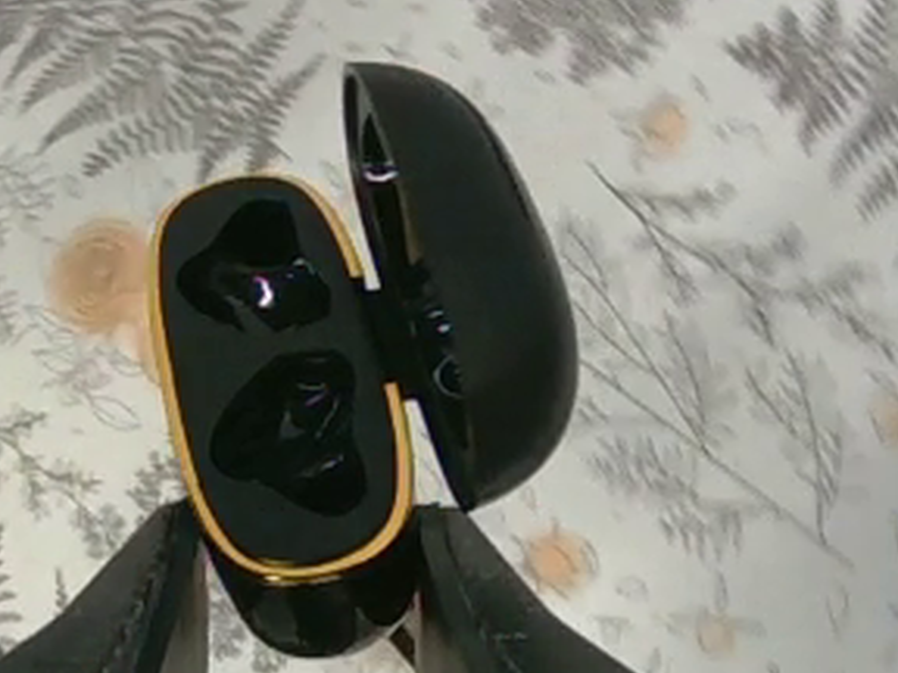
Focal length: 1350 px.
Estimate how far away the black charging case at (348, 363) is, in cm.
13.1
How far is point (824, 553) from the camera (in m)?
0.366
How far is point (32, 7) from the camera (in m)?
0.496
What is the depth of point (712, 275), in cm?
39.0
